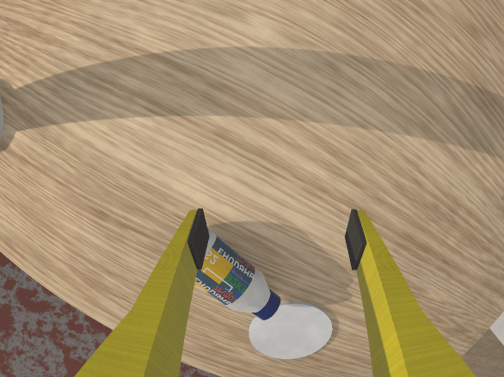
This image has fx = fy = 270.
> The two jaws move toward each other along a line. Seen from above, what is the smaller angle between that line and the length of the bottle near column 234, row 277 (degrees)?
45°
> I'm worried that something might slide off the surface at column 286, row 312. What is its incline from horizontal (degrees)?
0°
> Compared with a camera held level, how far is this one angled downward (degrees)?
73°
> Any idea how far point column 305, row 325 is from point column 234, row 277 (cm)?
12.7 centimeters
